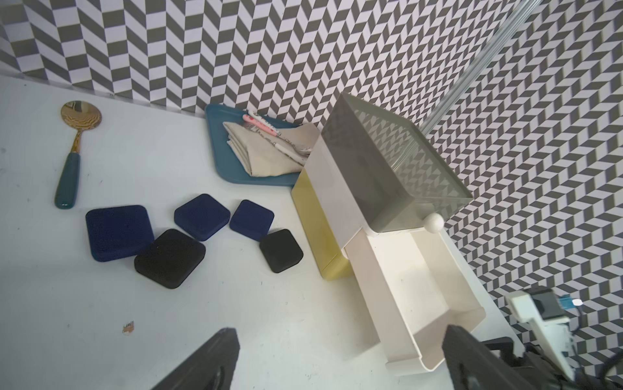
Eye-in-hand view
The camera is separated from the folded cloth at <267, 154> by 45.8 cm.
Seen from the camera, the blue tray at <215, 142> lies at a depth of 44.0 cm.
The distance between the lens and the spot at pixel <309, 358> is 30.3 cm.
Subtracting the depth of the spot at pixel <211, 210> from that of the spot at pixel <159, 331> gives -10.0 cm.
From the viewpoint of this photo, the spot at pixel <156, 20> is 34.2 cm away.
